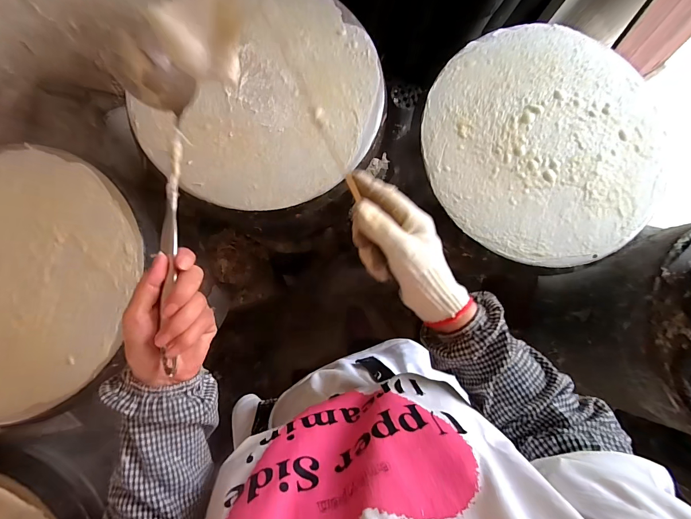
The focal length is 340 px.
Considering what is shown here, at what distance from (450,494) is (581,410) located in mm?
181

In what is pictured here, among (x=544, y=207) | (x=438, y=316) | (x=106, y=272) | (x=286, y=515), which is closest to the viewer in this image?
(x=286, y=515)

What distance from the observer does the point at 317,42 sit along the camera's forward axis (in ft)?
1.813

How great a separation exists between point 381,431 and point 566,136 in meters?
0.539

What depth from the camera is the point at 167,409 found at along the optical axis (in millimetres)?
299

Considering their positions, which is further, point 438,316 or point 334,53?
point 334,53

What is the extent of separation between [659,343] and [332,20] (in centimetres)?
72.8

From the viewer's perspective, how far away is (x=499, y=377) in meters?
0.346

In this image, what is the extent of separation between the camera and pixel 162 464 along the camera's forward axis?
0.305m

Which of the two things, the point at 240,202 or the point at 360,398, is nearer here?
the point at 360,398

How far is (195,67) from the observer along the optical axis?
326mm

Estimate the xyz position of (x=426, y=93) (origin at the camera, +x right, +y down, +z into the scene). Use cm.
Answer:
(13.0, -26.6, 55.5)

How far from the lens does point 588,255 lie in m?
0.541

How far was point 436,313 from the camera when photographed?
34.4 centimetres

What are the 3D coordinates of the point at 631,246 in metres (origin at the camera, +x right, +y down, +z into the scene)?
(0.538, -0.025, 0.664)

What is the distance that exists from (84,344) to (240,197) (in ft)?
0.976

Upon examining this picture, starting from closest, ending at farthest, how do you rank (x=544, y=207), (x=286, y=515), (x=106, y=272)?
(x=286, y=515), (x=106, y=272), (x=544, y=207)

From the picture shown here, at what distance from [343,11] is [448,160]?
30.4cm

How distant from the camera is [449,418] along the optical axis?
0.306 m

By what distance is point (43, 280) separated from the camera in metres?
0.468

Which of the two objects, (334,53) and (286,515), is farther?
(334,53)

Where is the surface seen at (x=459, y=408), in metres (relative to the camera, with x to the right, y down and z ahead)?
(0.108, 0.143, 0.330)

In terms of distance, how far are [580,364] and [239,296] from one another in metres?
0.849
